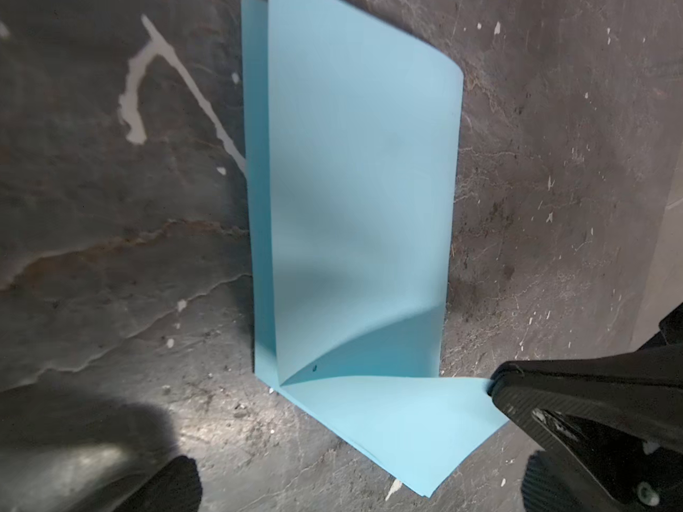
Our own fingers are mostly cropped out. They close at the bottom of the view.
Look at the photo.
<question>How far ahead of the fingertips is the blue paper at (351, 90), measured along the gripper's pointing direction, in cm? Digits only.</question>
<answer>6.8</answer>
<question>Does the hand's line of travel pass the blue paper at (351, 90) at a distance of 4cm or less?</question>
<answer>No</answer>
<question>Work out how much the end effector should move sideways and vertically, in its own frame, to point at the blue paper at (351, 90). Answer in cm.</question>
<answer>left: 0.2; up: 8.7</answer>
